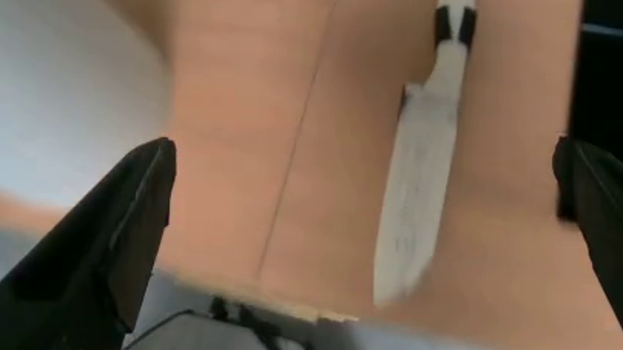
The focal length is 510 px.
Seen from the camera, point [264, 133] lies at a depth of 404 millimeters.
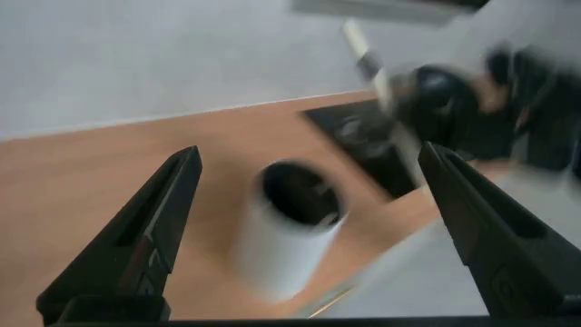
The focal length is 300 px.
Seen from the camera, point [292, 216] lies at a depth of 430 millimeters.
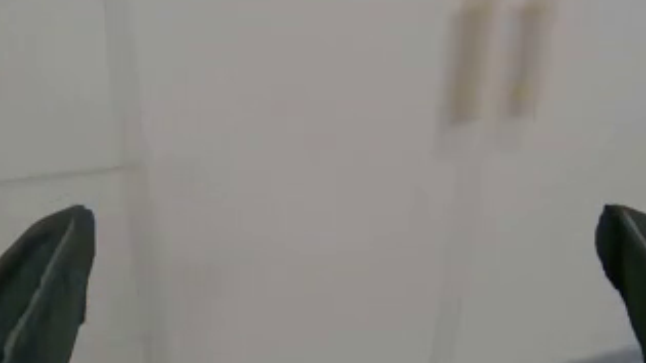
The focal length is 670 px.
Seen from the camera, point [208, 337] lies at a depth of 836 millimeters.
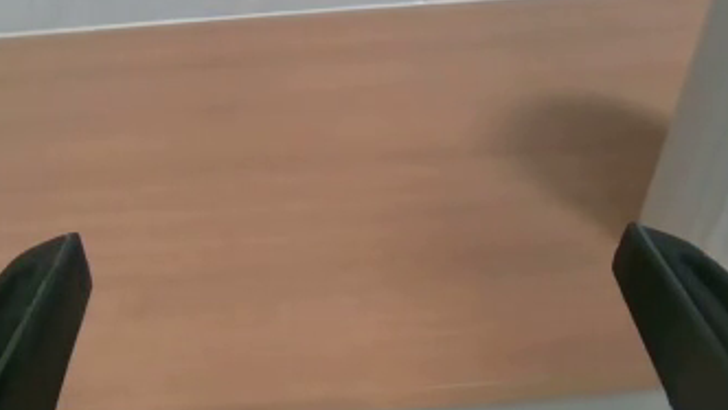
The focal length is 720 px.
Seen from the camera, point [110, 345] lies at a depth of 413 millimeters.
